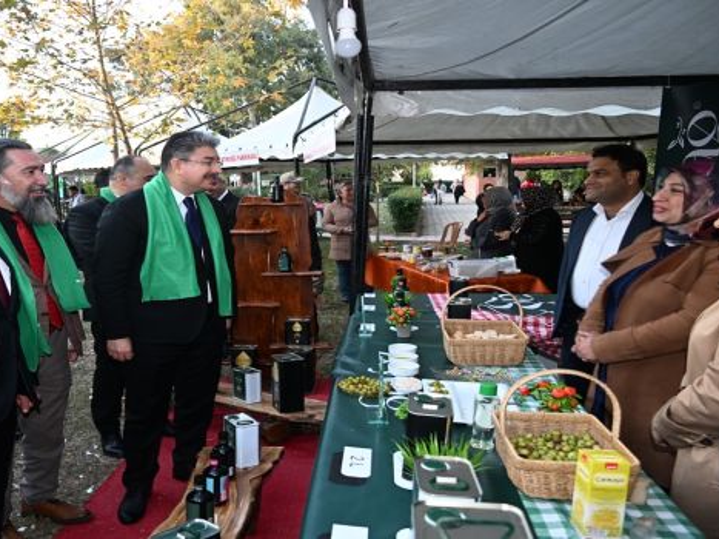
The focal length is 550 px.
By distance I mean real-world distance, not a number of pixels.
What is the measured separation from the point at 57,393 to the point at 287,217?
2.20 metres

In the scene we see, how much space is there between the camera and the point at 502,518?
1.14 m

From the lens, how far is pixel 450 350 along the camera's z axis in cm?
267

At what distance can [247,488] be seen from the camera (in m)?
2.50

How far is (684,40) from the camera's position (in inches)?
119

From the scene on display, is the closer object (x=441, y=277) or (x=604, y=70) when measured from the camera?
(x=604, y=70)

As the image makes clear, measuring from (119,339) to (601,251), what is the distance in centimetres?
251

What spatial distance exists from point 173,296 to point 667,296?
2155 millimetres

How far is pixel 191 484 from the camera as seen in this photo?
2.49m

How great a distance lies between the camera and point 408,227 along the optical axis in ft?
63.4

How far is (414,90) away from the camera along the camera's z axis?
12.4 ft

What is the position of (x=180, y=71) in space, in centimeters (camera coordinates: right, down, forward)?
(-243, -269, 727)

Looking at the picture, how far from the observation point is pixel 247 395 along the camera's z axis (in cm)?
362

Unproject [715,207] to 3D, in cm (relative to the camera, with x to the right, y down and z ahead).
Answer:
(134, -24, 222)

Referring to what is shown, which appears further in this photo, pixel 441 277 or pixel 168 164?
pixel 441 277

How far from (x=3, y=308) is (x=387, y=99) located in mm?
2798

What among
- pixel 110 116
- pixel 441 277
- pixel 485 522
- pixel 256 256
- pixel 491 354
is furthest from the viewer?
pixel 110 116

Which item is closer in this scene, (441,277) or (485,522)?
(485,522)

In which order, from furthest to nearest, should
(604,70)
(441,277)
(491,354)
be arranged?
(441,277), (604,70), (491,354)

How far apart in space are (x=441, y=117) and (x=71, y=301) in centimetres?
503

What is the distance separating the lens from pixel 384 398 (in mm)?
2134

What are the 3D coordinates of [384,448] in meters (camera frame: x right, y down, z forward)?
(0.08, 0.59, 1.81)

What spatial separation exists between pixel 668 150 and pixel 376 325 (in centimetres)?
212
